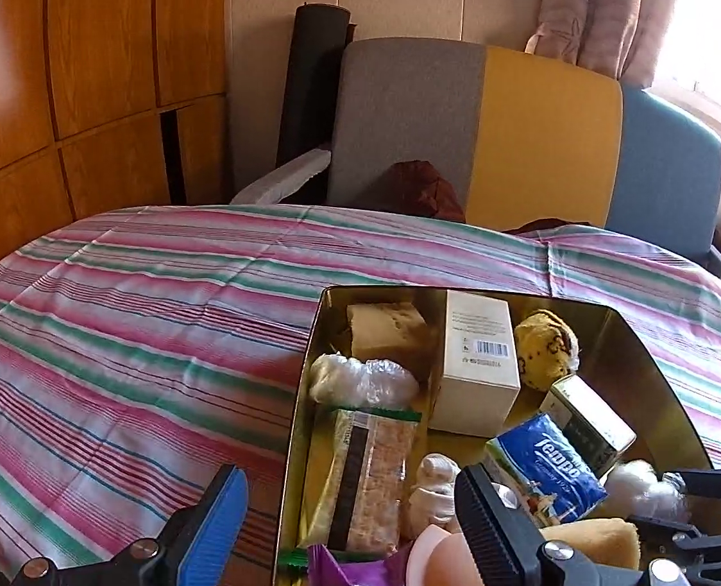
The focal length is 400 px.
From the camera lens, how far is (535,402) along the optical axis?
0.286m

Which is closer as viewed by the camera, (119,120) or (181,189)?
(119,120)

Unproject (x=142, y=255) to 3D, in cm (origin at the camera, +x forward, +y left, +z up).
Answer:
(49.8, 30.5, 6.4)

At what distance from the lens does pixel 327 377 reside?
25.6 centimetres

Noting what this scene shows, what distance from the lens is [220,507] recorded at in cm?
8.4

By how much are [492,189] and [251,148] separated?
2.950 feet

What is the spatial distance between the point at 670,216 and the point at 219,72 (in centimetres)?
149.6

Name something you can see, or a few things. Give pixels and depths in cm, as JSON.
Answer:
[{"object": "pink-and-green striped cloth", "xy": [115, 353], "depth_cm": 32.7}, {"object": "long cracker pack", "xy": [368, 475], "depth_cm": 20.5}, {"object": "white carton", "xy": [480, 362], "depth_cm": 24.0}, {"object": "blue Tempo tissue pack", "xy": [548, 471], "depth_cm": 19.8}]

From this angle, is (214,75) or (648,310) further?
(214,75)

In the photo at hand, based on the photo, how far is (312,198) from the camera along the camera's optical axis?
3.599 ft

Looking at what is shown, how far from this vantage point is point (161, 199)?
109.0 cm

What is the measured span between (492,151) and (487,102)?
13.3 centimetres

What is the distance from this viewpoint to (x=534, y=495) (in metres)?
0.187

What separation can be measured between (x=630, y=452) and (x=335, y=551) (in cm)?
24.2

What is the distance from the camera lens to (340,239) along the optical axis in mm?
522

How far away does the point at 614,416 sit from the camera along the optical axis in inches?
8.96

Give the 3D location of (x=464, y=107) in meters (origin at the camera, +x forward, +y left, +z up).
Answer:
(0.925, -0.264, 0.490)

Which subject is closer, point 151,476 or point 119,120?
point 151,476
